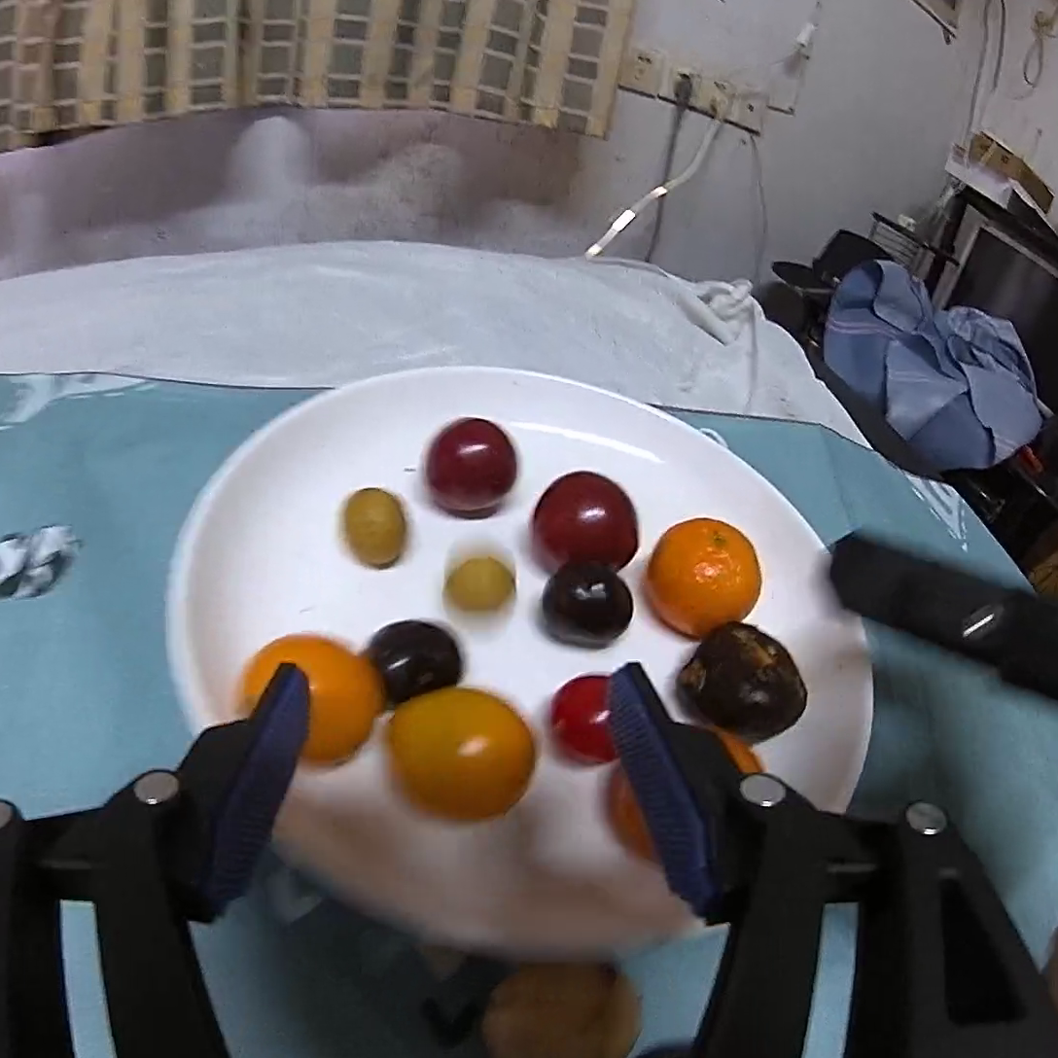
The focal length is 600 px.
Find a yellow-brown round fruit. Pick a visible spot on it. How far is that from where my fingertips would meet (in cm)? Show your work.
Where the fingertips would meet: pixel (454, 674), depth ≈ 13.1 cm
Yellow-brown round fruit: pixel (372, 512), depth ≈ 21.2 cm
Ahead = object depth - fingertip depth = 21.2 - 13.1 = 8.1 cm
Right of the fingertips ≈ -2.9 cm
Down from the fingertips ≈ -3.7 cm
Total distance = sqrt(ahead^2 + right^2 + down^2) = sqrt(8.1^2 + (-2.9)^2 + (-3.7)^2) = 9.4 cm
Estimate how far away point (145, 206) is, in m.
0.74
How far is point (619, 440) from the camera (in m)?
0.28
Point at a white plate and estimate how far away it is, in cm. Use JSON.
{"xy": [530, 881], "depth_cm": 14.3}
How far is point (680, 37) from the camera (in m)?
0.73
